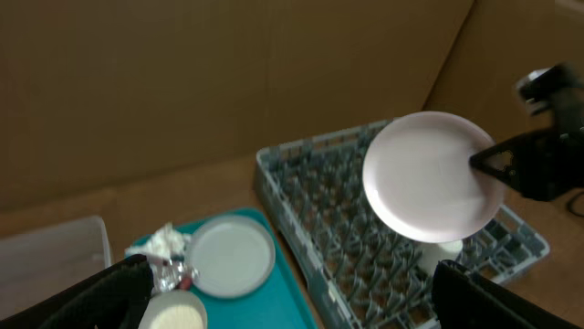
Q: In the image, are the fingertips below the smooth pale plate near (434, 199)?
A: Yes
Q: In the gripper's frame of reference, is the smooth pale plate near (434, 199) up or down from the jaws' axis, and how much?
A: Down by 16.3 centimetres
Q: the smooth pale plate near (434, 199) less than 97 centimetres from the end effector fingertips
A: Yes
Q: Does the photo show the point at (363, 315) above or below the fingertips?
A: Below
